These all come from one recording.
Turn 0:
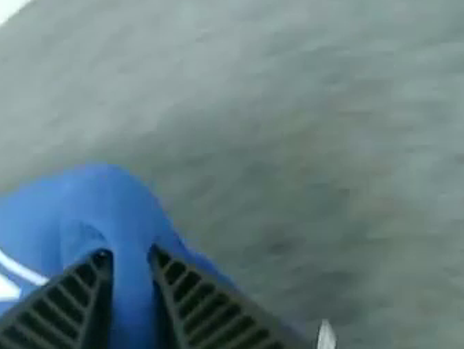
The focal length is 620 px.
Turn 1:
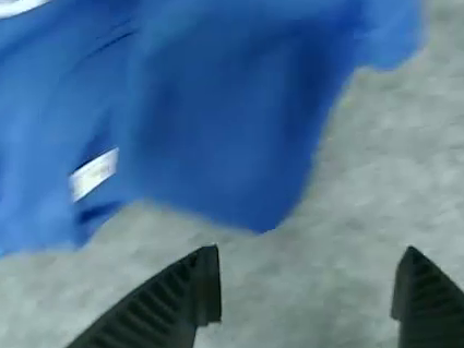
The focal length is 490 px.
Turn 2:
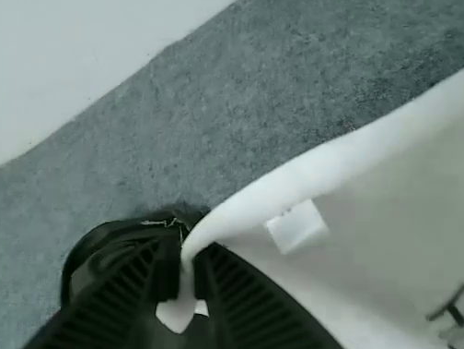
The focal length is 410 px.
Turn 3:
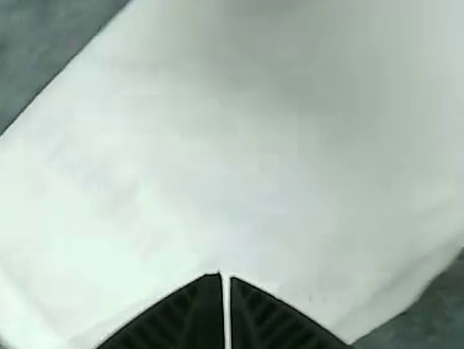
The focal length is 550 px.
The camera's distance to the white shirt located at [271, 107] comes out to 20.7cm.
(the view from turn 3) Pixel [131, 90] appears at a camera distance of 21.4cm.
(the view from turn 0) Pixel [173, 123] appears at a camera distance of 39.9cm.
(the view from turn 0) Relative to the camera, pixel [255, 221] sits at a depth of 36.1cm.
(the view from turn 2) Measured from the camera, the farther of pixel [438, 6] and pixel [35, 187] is pixel [35, 187].
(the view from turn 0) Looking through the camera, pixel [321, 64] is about 39.0cm away.
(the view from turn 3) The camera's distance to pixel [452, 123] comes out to 19.8cm.
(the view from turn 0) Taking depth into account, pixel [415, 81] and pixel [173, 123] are 14.8cm apart.
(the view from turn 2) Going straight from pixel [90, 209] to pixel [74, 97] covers 14.0cm.
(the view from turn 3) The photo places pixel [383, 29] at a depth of 19.9cm.
